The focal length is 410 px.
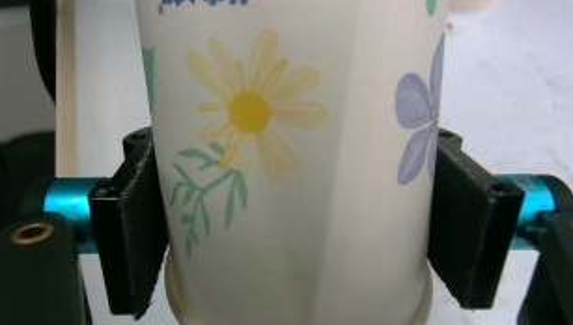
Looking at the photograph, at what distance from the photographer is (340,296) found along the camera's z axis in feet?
0.264

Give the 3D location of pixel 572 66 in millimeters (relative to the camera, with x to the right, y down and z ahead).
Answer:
(187, -63, 283)

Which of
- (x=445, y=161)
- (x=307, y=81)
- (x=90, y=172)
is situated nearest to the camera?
(x=307, y=81)

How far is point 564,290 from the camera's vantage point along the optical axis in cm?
6.5

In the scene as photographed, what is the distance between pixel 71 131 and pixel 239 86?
19.8 centimetres

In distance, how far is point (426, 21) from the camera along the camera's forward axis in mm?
74

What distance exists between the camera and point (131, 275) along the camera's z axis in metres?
0.079

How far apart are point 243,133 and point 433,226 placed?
2.11 inches

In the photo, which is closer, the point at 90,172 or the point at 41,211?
the point at 41,211

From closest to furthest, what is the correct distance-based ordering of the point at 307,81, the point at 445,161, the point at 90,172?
the point at 307,81 → the point at 445,161 → the point at 90,172

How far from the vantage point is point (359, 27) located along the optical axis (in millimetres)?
68

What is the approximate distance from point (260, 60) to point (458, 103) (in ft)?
0.718

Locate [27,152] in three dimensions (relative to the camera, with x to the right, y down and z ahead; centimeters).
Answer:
(-22.8, -0.9, 33.9)

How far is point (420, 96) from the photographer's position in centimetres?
7.8

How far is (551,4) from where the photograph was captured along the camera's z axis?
0.320 m

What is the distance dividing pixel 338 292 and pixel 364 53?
45 millimetres

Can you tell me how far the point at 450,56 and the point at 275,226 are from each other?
9.74 inches

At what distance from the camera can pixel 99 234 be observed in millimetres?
76

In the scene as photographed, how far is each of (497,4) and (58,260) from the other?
34.6cm

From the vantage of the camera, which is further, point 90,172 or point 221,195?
point 90,172

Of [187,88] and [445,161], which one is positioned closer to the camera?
[187,88]

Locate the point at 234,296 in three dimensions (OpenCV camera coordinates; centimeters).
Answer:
(-1.1, 2.7, 8.1)

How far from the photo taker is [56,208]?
79mm
